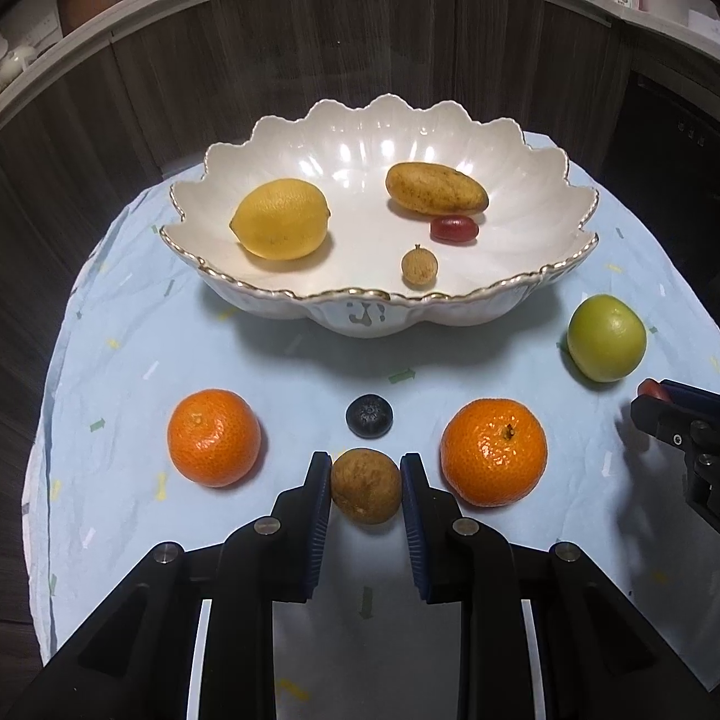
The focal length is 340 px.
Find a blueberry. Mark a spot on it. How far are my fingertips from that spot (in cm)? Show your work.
Where the fingertips would meet: pixel (365, 466), depth ~ 13.1 cm
Blueberry: pixel (369, 415), depth ~ 15.6 cm
Forward = object depth - fingertip depth = 15.6 - 13.1 = 2.5 cm
Right of the fingertips ~ 0.2 cm
Down from the fingertips ~ -1.7 cm
Total distance = sqrt(forward**2 + right**2 + down**2) = sqrt(2.5**2 + 0.2**2 + (-1.7)**2) = 3.0 cm
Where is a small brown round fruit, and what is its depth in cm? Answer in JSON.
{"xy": [365, 486], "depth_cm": 10.9}
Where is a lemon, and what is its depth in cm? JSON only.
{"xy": [281, 219], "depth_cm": 17.8}
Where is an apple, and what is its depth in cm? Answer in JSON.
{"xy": [605, 338], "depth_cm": 14.1}
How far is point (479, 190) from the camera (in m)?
0.21
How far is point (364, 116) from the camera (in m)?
0.26
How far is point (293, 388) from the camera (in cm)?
17.6
